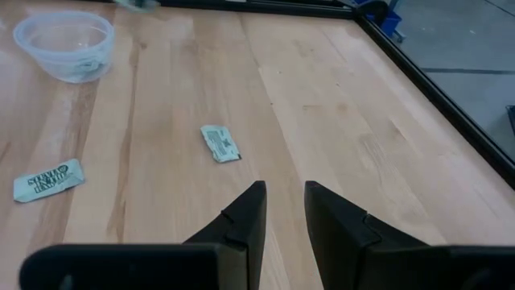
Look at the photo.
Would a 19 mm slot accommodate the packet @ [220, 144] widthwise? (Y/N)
N
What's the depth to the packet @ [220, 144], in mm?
around 316 mm
